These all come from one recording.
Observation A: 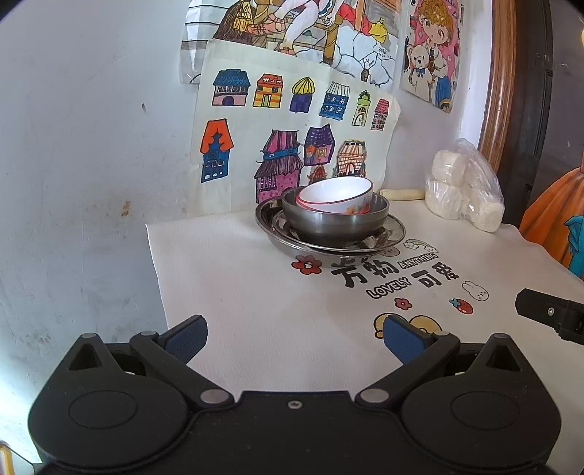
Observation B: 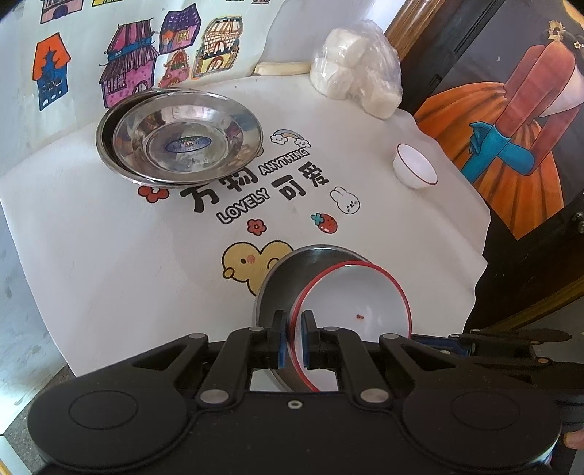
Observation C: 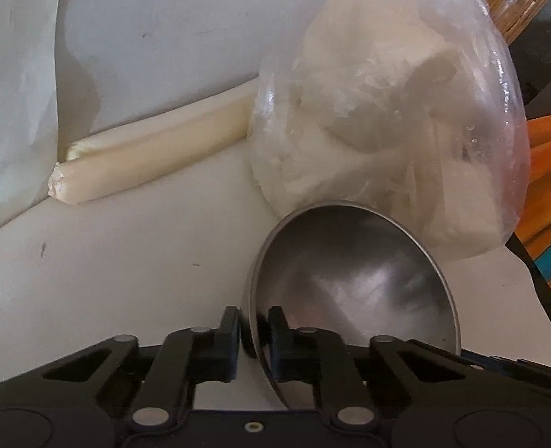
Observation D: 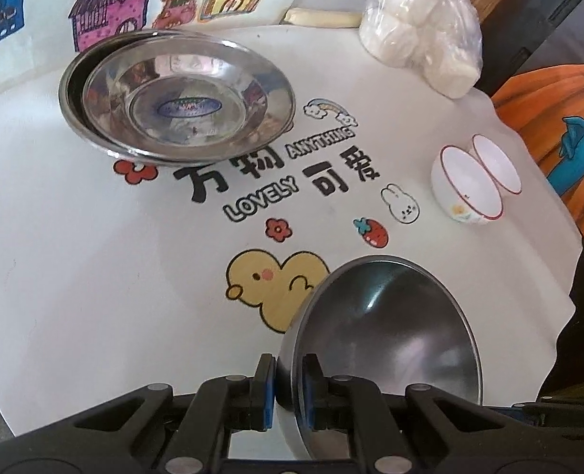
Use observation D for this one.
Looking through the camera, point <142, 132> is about 9.0 inches away.
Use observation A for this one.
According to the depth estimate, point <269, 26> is 10.3 inches from the camera.
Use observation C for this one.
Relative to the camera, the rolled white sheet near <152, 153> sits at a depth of 7.2 inches.
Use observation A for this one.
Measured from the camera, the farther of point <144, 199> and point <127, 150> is point <144, 199>.
